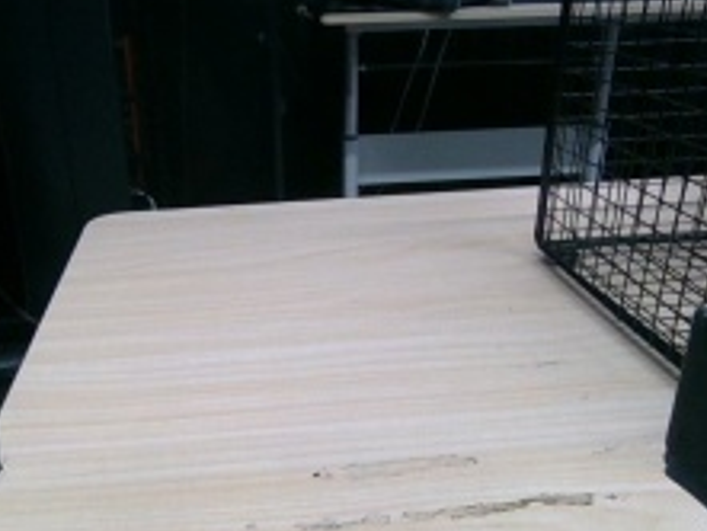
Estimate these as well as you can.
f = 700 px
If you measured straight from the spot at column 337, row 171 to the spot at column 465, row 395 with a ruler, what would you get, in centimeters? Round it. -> 184 centimeters
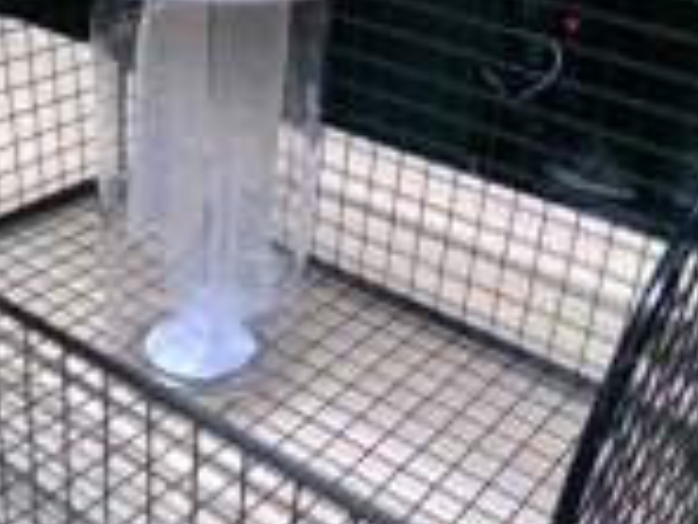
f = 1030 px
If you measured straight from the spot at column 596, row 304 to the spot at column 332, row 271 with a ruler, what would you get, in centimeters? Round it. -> 12 centimeters
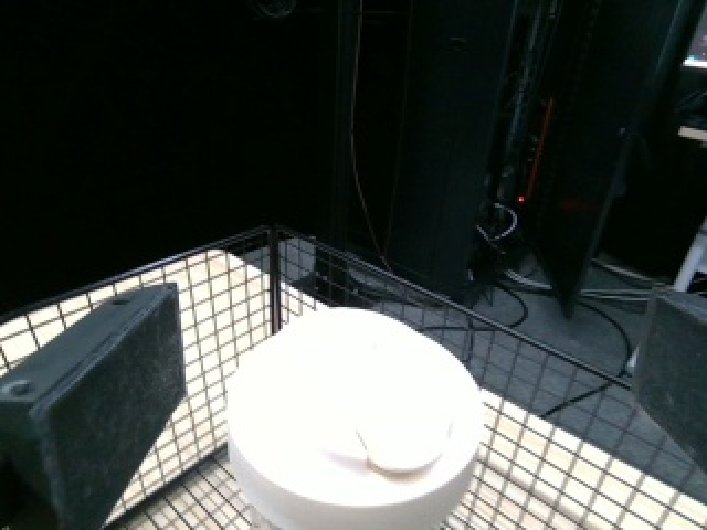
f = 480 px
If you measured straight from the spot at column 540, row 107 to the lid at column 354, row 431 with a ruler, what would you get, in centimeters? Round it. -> 191 centimeters
